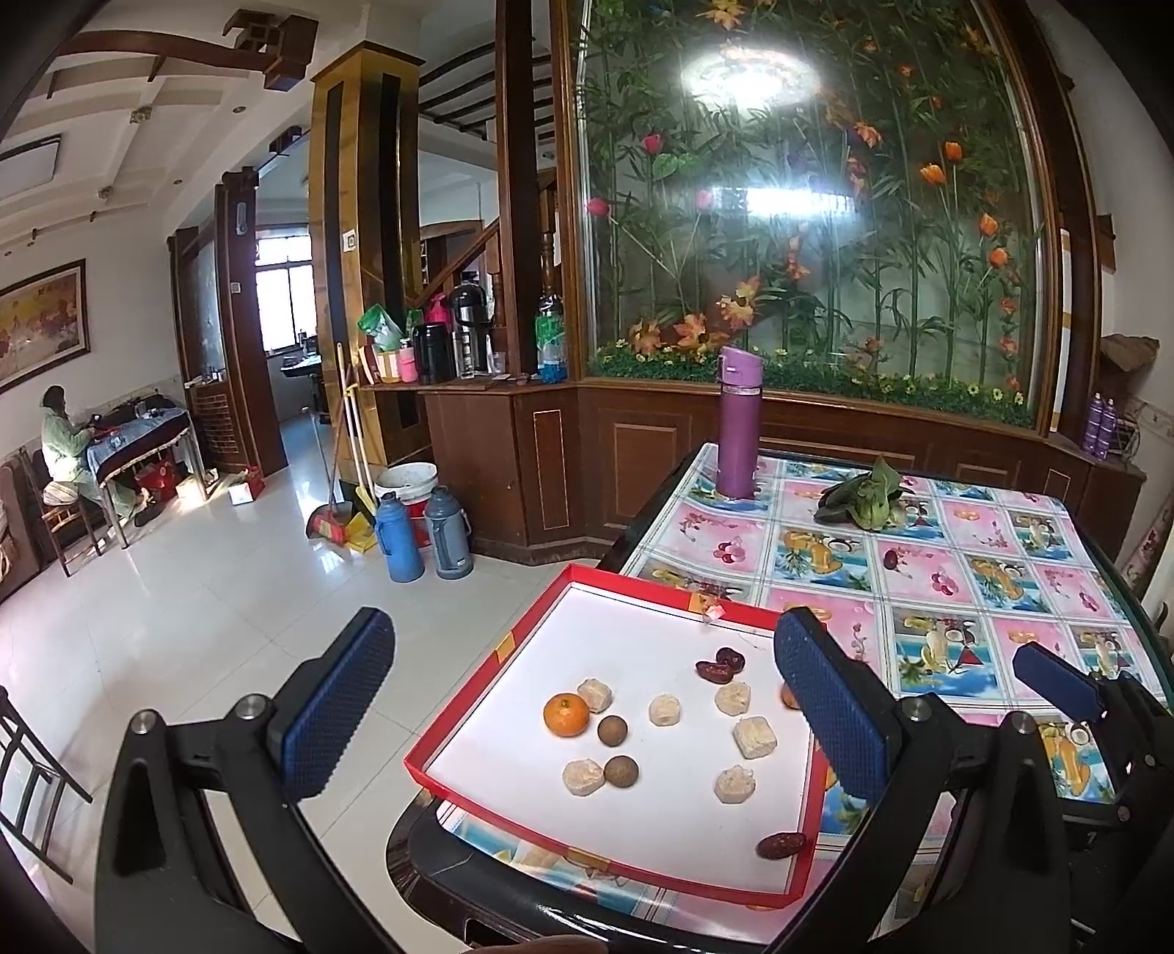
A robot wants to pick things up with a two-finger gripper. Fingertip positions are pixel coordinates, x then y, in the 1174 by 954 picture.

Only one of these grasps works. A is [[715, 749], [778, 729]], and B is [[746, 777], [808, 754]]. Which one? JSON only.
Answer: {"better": "A", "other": "misses"}

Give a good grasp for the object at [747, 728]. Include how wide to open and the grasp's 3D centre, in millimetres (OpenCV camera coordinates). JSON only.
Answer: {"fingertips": [[718, 729], [786, 756]], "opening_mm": 56, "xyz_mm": [122, 187, 270]}

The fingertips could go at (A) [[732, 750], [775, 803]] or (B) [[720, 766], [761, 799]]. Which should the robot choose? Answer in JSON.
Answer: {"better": "B", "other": "slips"}

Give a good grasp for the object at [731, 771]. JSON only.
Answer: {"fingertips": [[703, 775], [766, 802]]}

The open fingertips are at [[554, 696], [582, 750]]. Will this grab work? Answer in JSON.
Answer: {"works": true}

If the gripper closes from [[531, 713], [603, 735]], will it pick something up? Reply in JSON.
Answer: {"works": true}

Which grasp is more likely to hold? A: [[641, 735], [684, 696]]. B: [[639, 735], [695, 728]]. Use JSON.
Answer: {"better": "A", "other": "slips"}

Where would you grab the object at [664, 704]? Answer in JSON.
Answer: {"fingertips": [[634, 710], [692, 719]]}

